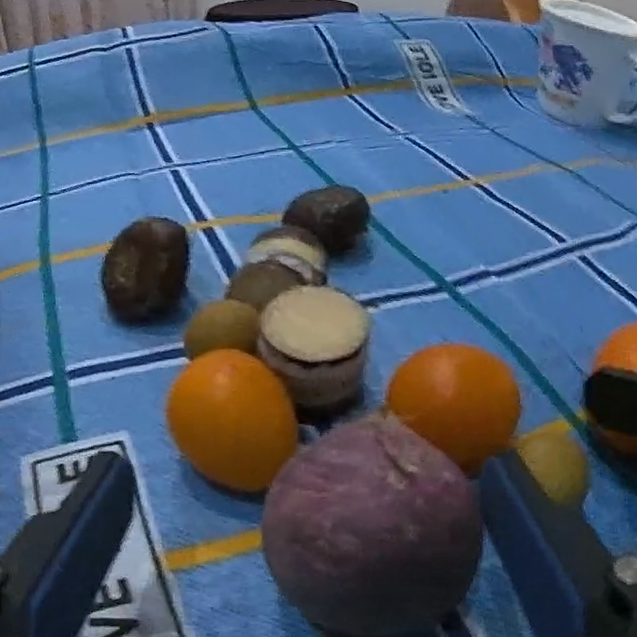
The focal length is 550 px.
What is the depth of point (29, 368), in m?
0.186
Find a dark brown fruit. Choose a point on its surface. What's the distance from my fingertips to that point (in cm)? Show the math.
Where the fingertips would meet: at (304, 459), depth ≈ 13.1 cm
Dark brown fruit: at (149, 258), depth ≈ 19.8 cm
Forward = object depth - fingertip depth = 19.8 - 13.1 = 6.7 cm
Right of the fingertips ≈ -5.8 cm
Down from the fingertips ≈ -5.6 cm
Distance = √(forward² + right² + down²) = √(6.7² + (-5.8)² + (-5.6)²) = 10.5 cm
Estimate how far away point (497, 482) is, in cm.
9.8
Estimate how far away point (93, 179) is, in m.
0.305
